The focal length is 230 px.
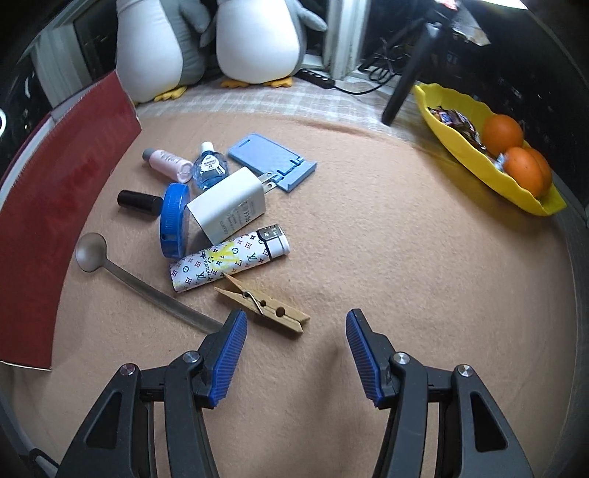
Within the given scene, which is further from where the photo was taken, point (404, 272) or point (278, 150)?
point (278, 150)

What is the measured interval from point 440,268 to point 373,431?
0.130 metres

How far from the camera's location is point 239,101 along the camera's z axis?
0.781ft

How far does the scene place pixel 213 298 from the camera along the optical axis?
0.462 feet

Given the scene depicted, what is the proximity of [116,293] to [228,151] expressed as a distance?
6.38 inches

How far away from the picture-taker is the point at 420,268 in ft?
0.502

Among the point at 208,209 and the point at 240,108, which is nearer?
the point at 208,209

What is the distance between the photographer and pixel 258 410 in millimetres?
114

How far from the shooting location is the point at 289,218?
0.166 m

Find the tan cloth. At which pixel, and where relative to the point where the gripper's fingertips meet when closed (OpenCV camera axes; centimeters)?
(386, 238), offset (6.8, -4.9, 3.3)

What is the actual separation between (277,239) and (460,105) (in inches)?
13.84

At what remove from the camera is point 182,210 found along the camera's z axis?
0.400 ft

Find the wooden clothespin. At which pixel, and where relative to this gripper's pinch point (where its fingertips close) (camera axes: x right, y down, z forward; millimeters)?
(263, 303), offset (-20, -8, 3)

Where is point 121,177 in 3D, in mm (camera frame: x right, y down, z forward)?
(-192, -86, 185)

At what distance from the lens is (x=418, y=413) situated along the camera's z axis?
0.048 meters

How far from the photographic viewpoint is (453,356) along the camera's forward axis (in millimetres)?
126

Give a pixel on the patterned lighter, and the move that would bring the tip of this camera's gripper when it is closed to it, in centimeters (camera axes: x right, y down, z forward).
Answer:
(230, 260), offset (-4.2, -3.3, 1.1)

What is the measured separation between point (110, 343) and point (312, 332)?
0.505 ft

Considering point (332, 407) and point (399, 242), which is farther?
point (399, 242)

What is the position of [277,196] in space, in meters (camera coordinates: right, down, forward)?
(-0.014, -0.046, 0.174)
